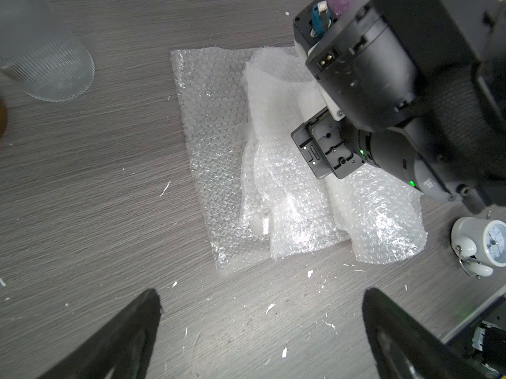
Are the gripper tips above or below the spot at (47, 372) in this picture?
In the picture, the gripper tips are above the spot at (47, 372).
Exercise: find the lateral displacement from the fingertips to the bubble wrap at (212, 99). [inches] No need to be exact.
It comes to 3 inches left.
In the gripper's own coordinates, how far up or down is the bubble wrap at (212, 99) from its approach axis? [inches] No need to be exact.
You'd move 2 inches up.
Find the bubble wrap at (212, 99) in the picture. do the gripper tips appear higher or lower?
In the picture, the gripper tips appear lower than the bubble wrap at (212, 99).
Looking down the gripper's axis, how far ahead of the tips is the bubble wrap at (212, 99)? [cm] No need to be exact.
It's 28 centimetres.
